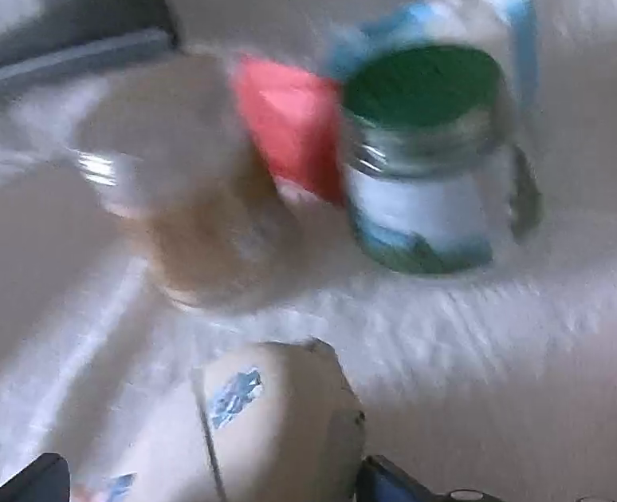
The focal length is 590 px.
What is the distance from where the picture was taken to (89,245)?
0.354 metres

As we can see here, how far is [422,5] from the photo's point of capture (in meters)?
0.267

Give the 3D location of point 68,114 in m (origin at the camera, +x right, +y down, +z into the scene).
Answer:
(-0.185, -0.112, 0.437)

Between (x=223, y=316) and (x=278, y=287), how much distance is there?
2.9 cm

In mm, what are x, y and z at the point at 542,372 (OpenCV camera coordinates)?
(89, 42, 210)

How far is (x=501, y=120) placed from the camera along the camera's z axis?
20.7cm

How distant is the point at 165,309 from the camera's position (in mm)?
293

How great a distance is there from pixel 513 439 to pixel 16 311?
0.945ft

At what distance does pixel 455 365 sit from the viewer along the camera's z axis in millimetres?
223

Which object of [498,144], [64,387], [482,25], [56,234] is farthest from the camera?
[56,234]

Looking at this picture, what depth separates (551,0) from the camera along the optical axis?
0.947 ft

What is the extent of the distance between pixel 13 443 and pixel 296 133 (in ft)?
0.699

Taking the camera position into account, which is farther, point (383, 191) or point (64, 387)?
point (64, 387)

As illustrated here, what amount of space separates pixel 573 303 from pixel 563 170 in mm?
81

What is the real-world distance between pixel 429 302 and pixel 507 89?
0.092 m

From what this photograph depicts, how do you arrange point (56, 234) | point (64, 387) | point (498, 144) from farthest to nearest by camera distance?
point (56, 234)
point (64, 387)
point (498, 144)

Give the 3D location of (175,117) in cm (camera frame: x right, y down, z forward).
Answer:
(-4.9, -5.2, 22.2)

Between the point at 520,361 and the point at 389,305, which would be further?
the point at 389,305

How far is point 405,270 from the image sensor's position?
0.237 m

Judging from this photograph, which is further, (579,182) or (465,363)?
(579,182)

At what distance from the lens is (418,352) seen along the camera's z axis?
23.2cm

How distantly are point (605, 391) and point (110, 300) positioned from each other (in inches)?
9.77

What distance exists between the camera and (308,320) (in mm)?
260
